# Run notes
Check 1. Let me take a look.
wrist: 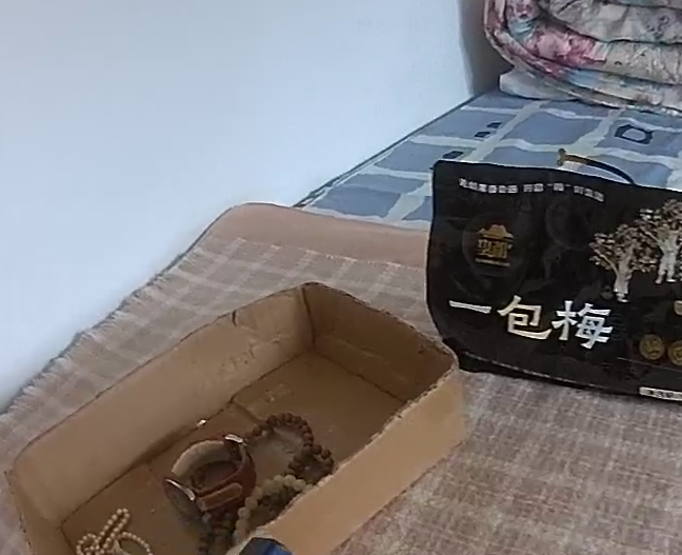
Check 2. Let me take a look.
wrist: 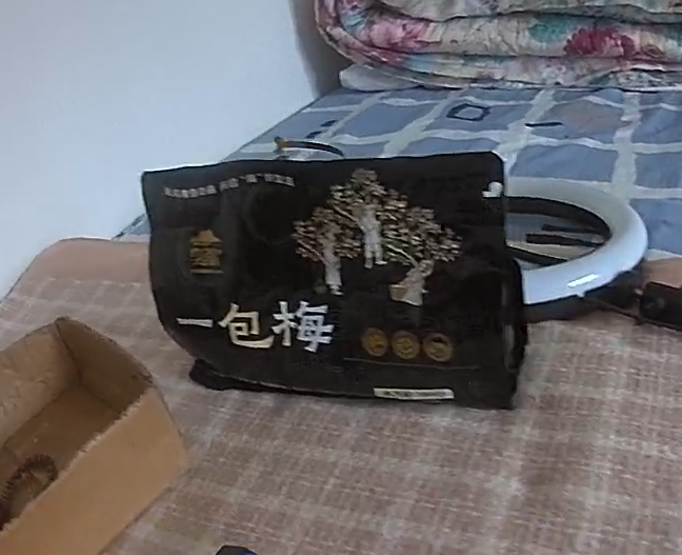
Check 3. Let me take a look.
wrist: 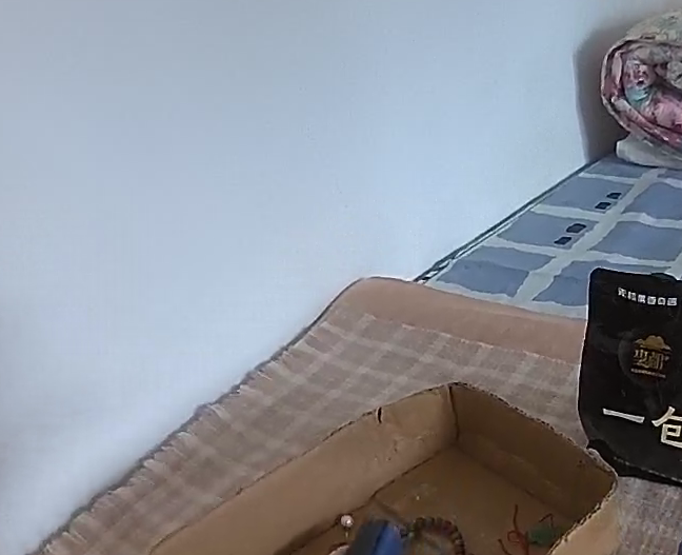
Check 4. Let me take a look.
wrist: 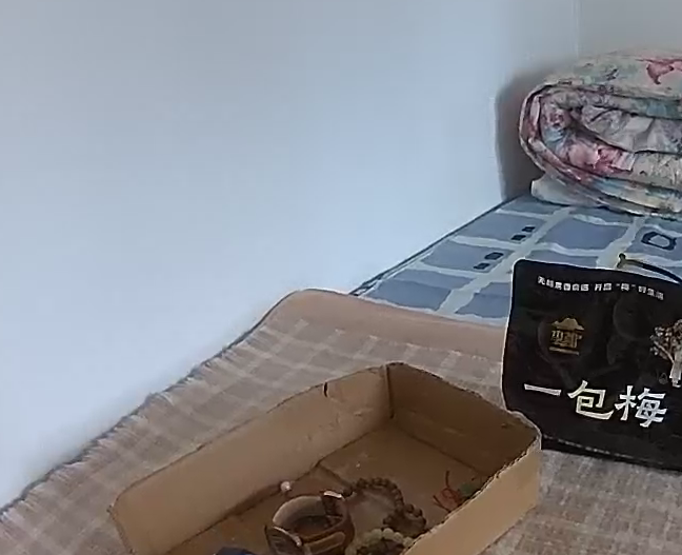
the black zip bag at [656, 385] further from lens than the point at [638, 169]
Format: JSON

{"result": false}

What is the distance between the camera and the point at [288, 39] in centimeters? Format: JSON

{"result_cm": 74.1}

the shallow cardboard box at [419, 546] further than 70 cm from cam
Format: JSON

{"result": false}

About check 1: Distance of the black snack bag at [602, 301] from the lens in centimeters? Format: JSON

{"result_cm": 39.8}

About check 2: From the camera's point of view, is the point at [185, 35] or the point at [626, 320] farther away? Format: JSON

{"result": "point at [185, 35]"}

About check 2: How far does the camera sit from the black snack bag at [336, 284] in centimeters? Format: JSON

{"result_cm": 38.1}

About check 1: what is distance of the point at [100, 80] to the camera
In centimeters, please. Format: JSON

{"result_cm": 58.4}

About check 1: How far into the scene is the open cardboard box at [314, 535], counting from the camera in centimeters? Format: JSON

{"result_cm": 32.4}

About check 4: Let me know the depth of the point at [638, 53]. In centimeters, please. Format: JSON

{"result_cm": 113.2}

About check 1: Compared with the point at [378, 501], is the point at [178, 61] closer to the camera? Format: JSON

{"result": false}

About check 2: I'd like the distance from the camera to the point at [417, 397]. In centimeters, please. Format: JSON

{"result_cm": 37.7}

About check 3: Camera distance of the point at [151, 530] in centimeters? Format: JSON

{"result_cm": 47.4}

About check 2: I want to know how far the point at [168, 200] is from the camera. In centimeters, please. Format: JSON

{"result_cm": 40.9}

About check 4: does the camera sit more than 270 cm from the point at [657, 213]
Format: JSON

{"result": false}

